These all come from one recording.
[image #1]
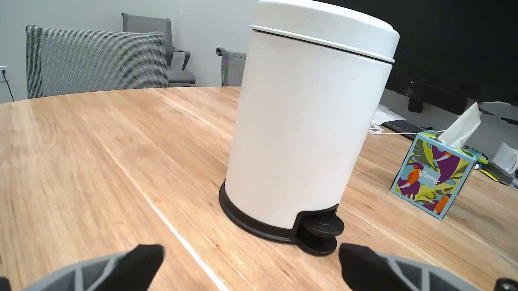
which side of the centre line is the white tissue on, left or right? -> right
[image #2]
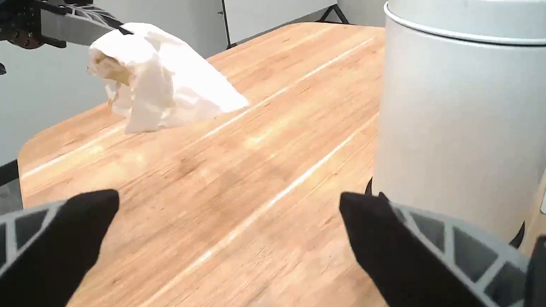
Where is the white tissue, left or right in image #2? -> left
